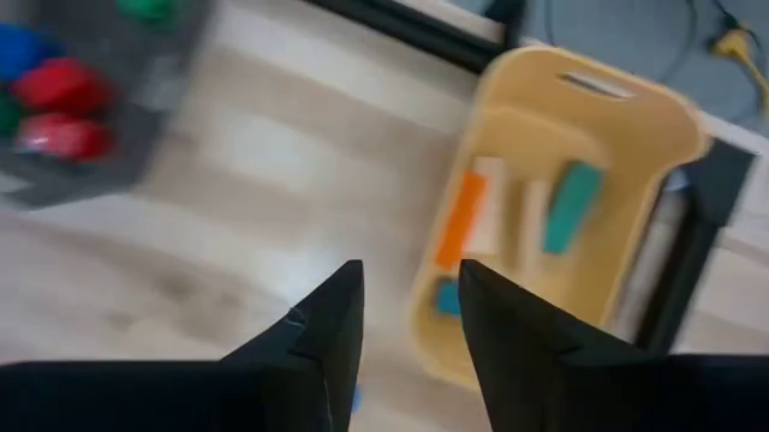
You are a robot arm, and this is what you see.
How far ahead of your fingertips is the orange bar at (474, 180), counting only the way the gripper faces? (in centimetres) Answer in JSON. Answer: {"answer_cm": 19.3}
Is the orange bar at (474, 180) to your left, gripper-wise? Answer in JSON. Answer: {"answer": false}
